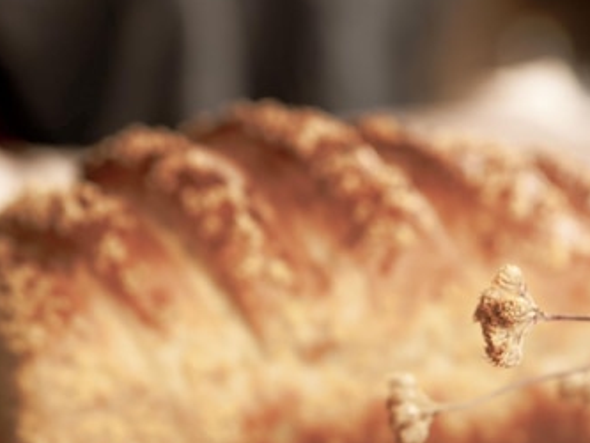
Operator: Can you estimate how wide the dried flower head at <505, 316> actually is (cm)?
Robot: 1.5 cm
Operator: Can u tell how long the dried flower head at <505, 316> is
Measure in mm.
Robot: 24 mm
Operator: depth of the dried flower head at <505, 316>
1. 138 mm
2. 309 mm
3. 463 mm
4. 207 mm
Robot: 3.
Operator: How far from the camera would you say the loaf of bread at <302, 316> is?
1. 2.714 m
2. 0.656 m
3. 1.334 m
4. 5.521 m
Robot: 2.
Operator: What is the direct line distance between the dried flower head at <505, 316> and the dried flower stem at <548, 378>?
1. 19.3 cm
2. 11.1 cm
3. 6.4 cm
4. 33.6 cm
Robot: 3.
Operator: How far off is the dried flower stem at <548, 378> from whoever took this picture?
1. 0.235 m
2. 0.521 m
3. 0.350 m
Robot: 2.
